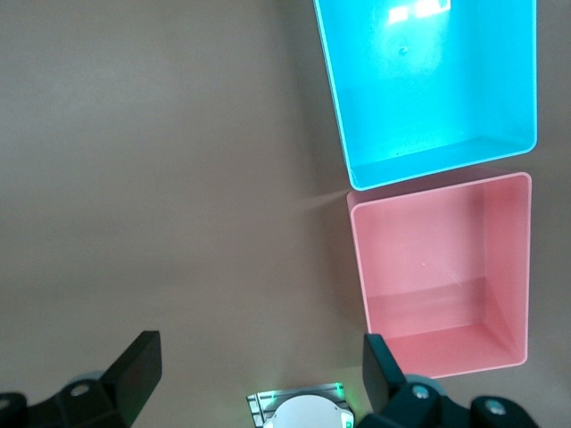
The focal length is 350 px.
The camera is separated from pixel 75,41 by 49.0 cm.
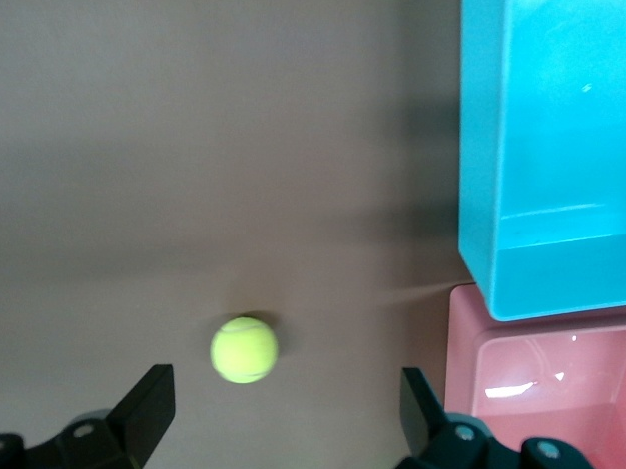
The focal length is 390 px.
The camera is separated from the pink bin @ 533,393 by 49.2 cm.
